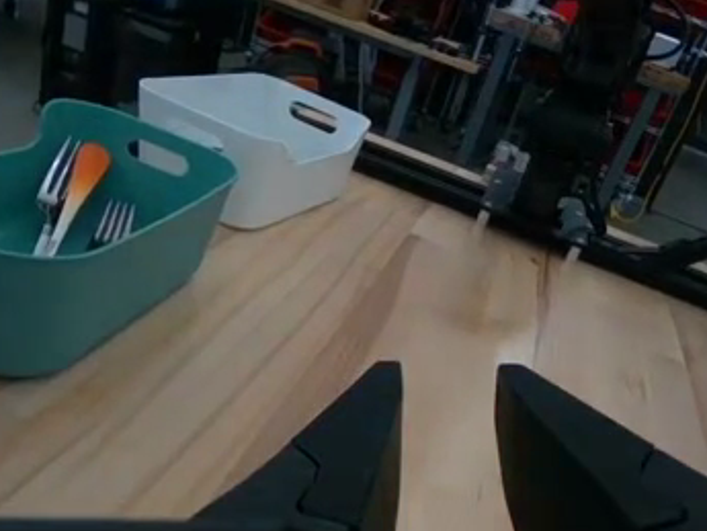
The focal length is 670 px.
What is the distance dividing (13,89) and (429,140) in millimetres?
1990

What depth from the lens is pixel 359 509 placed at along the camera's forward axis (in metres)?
0.061

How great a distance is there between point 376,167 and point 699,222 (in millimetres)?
3366

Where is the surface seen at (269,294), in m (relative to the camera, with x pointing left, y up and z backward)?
(0.059, -0.021, -0.478)

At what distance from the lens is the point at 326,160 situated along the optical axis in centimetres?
60.5

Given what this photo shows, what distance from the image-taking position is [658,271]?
0.715 metres

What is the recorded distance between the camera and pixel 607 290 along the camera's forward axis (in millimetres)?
683

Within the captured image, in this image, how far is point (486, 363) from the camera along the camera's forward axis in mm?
478

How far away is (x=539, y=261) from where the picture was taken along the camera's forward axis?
69.7 cm

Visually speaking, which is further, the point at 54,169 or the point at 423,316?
the point at 423,316

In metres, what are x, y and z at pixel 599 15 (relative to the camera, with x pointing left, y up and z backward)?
(-0.218, 0.222, -0.578)

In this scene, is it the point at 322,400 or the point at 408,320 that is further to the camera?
the point at 408,320

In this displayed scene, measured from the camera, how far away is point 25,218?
454mm

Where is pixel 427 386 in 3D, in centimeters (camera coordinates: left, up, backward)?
(-4.9, -7.9, -43.0)

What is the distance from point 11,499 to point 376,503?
260 mm

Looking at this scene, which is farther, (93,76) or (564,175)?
(93,76)

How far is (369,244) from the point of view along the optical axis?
1.992 feet

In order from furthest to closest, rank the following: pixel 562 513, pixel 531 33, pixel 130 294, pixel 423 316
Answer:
pixel 531 33
pixel 423 316
pixel 130 294
pixel 562 513

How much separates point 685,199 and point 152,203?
4.105 meters

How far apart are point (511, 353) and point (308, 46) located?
2.676 meters

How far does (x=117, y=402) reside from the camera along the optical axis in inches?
13.38

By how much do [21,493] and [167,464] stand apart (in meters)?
0.060

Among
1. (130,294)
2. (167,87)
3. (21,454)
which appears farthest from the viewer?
(167,87)
